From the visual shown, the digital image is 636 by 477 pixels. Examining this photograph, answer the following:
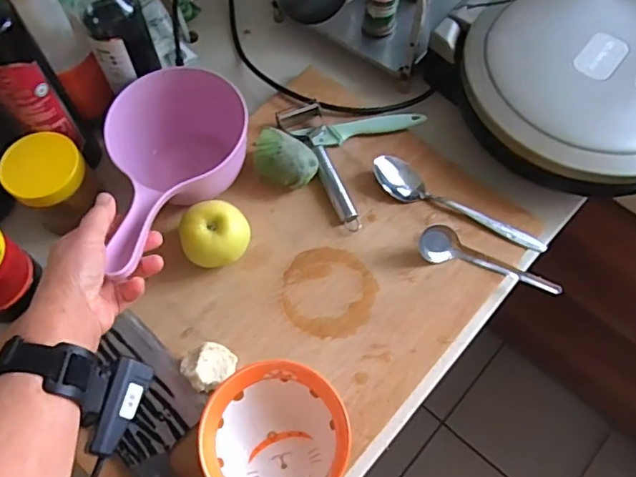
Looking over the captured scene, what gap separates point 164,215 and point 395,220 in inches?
9.98

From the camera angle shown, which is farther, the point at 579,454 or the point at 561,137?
the point at 579,454

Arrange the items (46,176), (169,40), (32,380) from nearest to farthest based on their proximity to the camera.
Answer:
(32,380), (46,176), (169,40)

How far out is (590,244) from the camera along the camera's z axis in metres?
0.812

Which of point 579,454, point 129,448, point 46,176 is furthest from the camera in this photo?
point 579,454

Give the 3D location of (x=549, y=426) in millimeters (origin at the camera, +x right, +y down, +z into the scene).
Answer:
(495, 404, 1167)

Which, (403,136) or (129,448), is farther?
(403,136)

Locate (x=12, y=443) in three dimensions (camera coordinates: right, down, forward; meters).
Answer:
(-0.170, 0.114, 0.293)

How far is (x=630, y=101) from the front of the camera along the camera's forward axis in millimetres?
582

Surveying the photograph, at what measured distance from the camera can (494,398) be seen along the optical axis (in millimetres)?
1207

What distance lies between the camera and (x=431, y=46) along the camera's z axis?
663mm

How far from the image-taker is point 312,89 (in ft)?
2.243

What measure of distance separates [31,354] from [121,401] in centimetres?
7.2

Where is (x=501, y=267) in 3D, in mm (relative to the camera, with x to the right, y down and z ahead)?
(192, 31, 572)

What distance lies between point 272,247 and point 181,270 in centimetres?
10.0

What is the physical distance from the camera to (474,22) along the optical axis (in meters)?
0.638

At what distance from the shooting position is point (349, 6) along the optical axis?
29.12 inches

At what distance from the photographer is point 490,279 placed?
1.857ft

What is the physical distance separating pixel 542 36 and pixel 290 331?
428 millimetres

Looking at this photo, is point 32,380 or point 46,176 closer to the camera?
point 32,380

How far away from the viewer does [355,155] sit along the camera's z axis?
0.635 m

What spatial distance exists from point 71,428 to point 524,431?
1.078 meters

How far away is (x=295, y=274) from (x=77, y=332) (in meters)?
0.246
